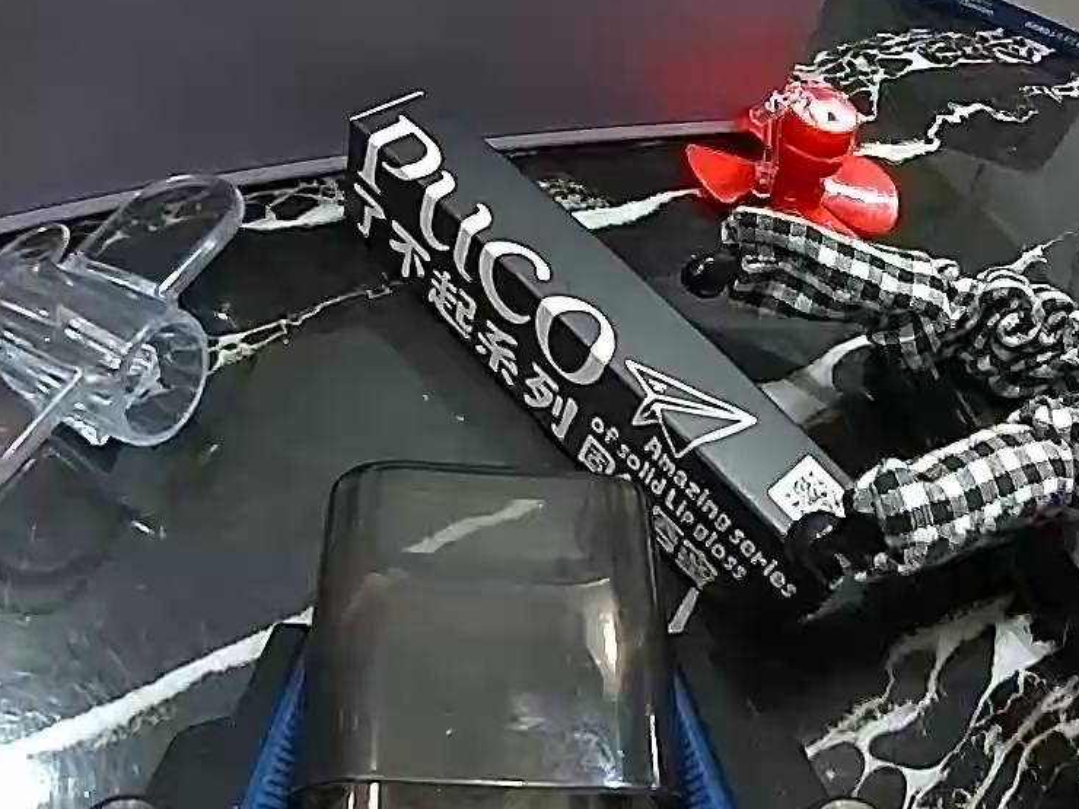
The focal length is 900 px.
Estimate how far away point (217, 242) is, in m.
0.143
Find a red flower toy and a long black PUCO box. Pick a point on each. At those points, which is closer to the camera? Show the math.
Red flower toy: at (809, 172), depth ≈ 18.8 cm
Long black PUCO box: at (630, 389), depth ≈ 13.4 cm
Comparison: 13.4 < 18.8
Answer: long black PUCO box
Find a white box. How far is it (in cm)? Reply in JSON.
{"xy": [31, 35], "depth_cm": 13.4}
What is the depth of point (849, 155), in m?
0.189
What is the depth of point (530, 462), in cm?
15.5
